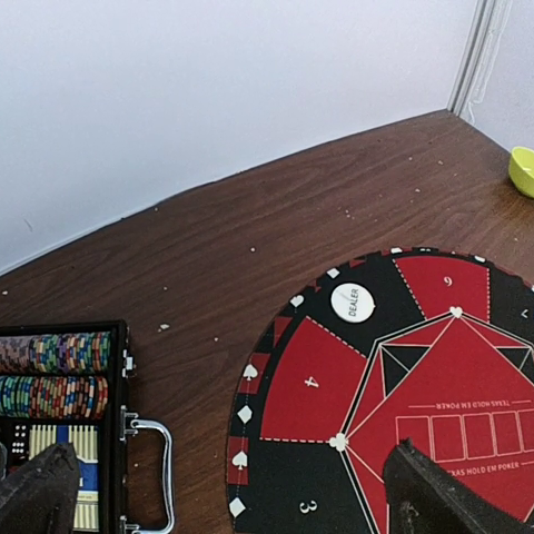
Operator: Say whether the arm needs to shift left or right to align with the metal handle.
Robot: left
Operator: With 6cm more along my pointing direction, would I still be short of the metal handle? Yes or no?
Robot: Yes.
